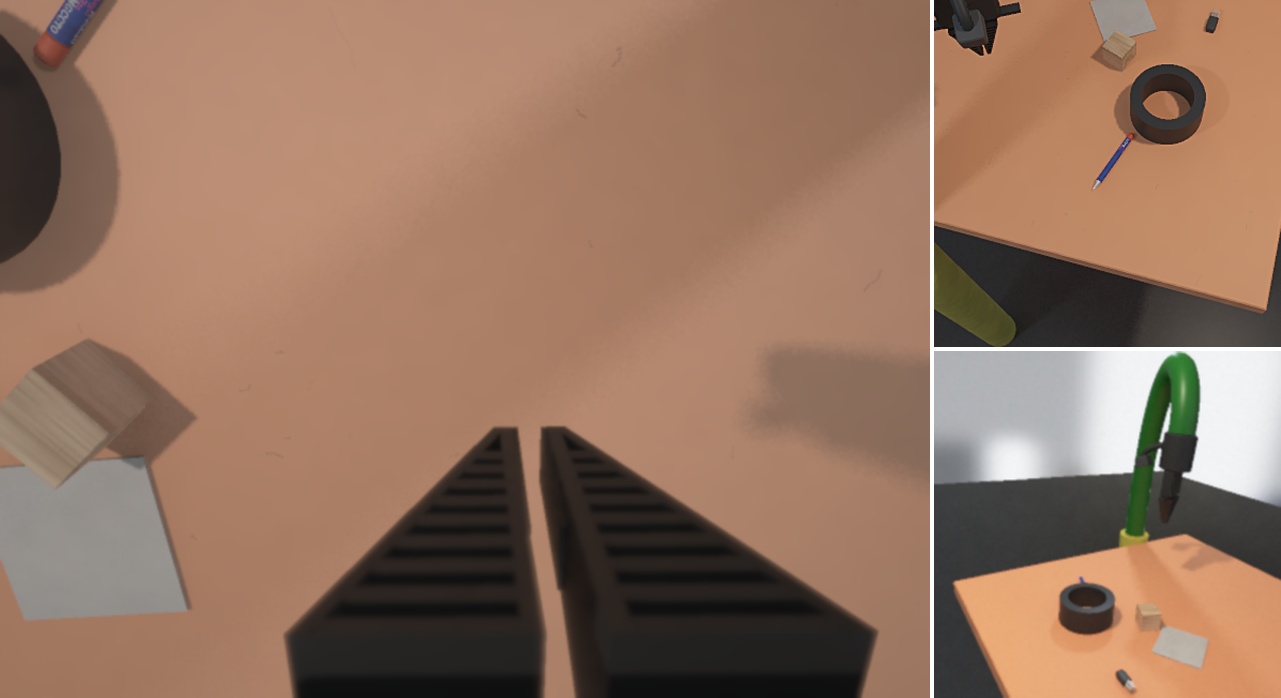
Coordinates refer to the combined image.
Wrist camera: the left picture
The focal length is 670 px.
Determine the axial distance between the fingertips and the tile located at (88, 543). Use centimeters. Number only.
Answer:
15.2
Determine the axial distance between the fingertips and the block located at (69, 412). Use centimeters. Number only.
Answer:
11.9
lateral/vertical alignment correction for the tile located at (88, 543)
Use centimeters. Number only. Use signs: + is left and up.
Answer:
(19.8, -13.8)
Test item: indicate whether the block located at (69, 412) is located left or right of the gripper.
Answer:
left
